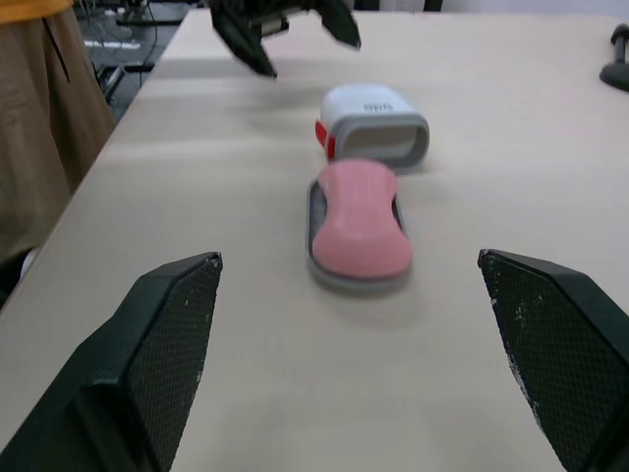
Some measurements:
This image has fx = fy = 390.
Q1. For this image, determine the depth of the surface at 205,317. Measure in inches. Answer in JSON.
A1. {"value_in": 3.6}

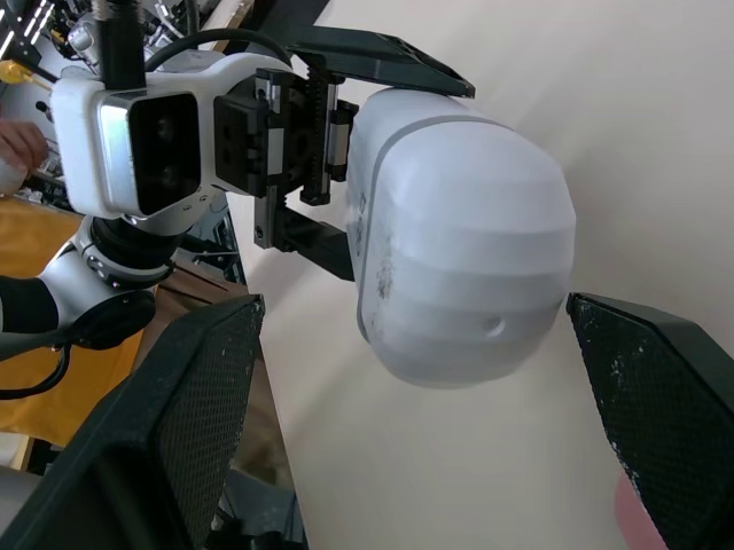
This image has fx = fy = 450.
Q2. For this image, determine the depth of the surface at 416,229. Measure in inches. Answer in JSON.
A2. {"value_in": 3.4}

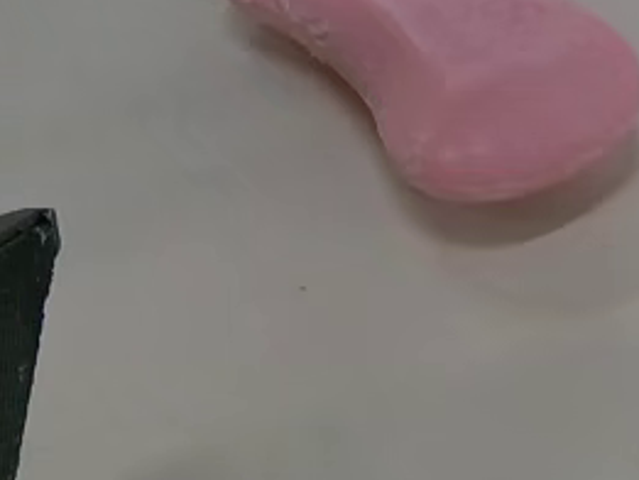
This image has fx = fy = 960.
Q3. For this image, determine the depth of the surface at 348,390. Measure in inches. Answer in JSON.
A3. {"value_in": 5.6}

